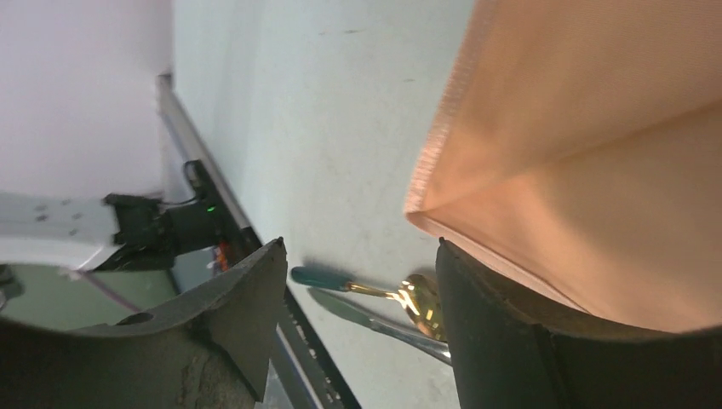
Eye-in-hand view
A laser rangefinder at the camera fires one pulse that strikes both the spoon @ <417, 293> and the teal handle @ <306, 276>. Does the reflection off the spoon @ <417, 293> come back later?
no

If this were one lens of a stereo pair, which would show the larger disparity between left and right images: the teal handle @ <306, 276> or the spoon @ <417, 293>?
the spoon

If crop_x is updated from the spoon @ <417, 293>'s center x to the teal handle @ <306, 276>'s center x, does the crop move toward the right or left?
left

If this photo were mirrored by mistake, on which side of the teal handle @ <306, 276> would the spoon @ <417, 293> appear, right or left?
left

